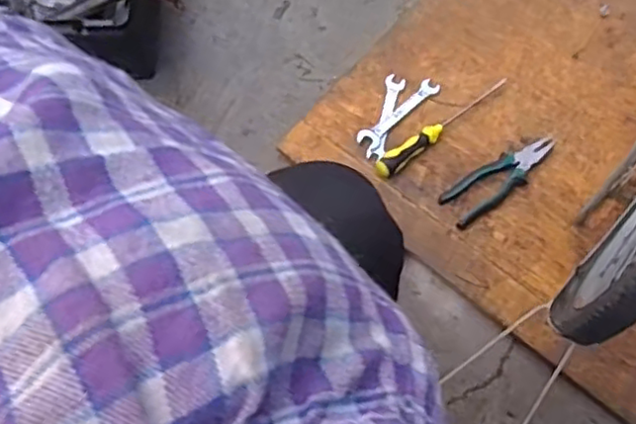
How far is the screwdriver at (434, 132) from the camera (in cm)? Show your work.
Edge pixels: (379, 176), (503, 78)
Real size parallel to the image plane ≈ 24.0 cm
Apparent size = √((503 − 379)² + (176 − 78)²) = 158 px
Focal length ≈ 660 px
Depth = focal length × real size ÷ apparent size = 660 × 24.0 ÷ 158 = 100.3 cm
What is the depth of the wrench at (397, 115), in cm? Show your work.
Edge pixels: (357, 142), (430, 79)
Real size parallel to the image plane ≈ 14.7 cm
Apparent size = √((430 − 357)² + (142 − 79)²) = 96 px
Depth = focal length × real size ÷ apparent size = 660 × 14.7 ÷ 96 = 101.1 cm
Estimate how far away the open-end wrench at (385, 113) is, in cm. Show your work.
Edge pixels: (393, 73), (369, 159)
Real size parallel to the image plane ≈ 13.5 cm
Apparent size = √((393 − 369)² + (159 − 73)²) = 89 px
Depth = focal length × real size ÷ apparent size = 660 × 13.5 ÷ 89 = 100.1 cm
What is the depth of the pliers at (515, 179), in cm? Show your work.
Edge pixels: (438, 203), (554, 140)
Real size parallel to the image plane ≈ 19.4 cm
Apparent size = √((554 − 438)² + (203 − 140)²) = 132 px
Depth = focal length × real size ÷ apparent size = 660 × 19.4 ÷ 132 = 97.0 cm
